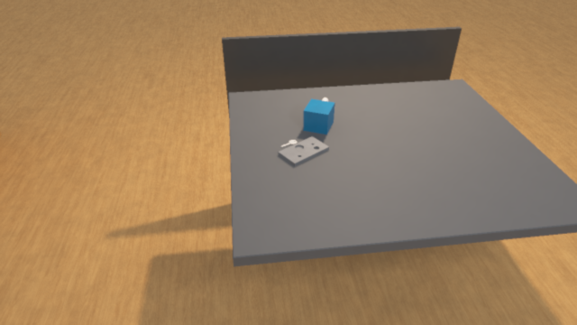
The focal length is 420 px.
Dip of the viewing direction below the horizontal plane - 36 deg
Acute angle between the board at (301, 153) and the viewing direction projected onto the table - 51 deg
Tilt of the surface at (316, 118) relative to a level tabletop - 90 deg
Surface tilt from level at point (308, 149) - 0 deg
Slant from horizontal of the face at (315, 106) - 0 deg
